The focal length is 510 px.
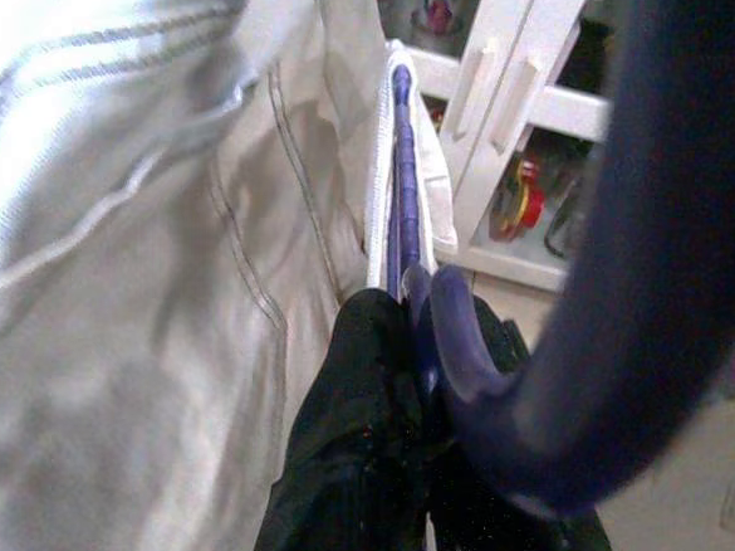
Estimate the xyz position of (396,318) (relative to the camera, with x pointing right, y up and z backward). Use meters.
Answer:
(0.004, -0.006, -0.074)

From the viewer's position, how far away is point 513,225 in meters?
0.938

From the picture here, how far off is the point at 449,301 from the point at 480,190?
2.628ft

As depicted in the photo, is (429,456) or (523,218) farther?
(523,218)

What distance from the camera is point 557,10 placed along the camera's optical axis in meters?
0.615

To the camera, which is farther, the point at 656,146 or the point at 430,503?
the point at 430,503

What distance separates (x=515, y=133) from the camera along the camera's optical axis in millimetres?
735

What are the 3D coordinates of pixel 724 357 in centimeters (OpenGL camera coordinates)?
(3.3, -0.8, -4.7)

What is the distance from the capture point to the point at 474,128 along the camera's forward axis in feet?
2.461

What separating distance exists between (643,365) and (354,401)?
0.031 m

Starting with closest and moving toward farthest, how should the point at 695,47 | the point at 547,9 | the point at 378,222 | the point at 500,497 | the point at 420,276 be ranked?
the point at 695,47, the point at 500,497, the point at 420,276, the point at 378,222, the point at 547,9

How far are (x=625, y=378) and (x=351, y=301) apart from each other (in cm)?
4.0

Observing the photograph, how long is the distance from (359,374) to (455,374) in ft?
0.042

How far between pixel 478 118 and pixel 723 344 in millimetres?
740

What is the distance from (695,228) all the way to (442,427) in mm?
41

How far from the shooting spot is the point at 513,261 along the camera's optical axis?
98.0cm

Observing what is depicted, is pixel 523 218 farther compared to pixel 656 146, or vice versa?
pixel 523 218

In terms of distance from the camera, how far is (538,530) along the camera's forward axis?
0.062 meters

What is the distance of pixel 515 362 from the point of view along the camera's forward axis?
65mm

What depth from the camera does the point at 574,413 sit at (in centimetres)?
5.2

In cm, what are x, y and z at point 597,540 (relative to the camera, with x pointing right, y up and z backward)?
(2.4, -2.8, -5.4)

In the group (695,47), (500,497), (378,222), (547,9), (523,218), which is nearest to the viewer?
(695,47)

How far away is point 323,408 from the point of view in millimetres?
62
